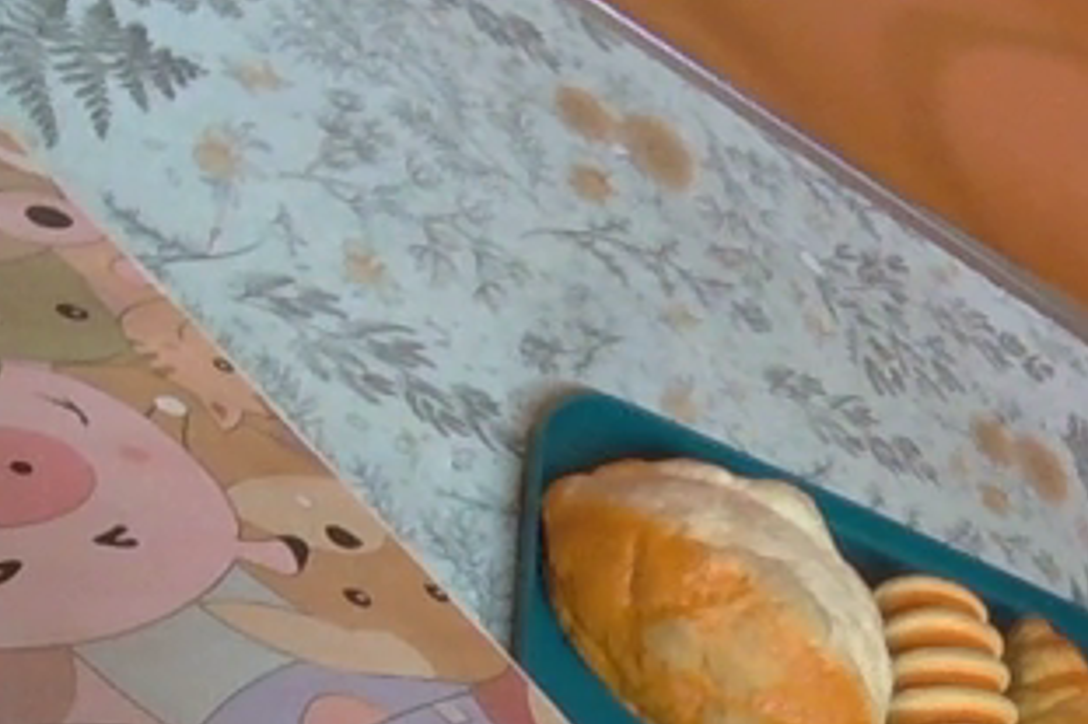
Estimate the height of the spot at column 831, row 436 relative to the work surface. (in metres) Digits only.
0.000

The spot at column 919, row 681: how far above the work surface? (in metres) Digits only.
0.037

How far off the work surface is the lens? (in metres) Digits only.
0.351

